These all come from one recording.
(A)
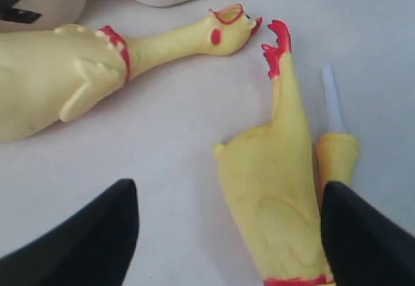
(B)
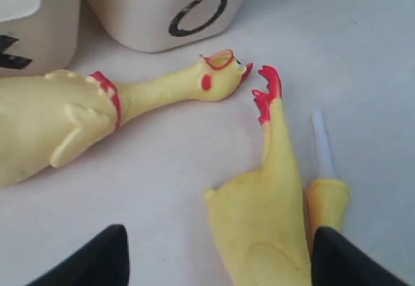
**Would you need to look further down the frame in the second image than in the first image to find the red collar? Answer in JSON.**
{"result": "yes"}

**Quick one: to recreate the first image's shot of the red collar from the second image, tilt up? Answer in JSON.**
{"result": "no"}

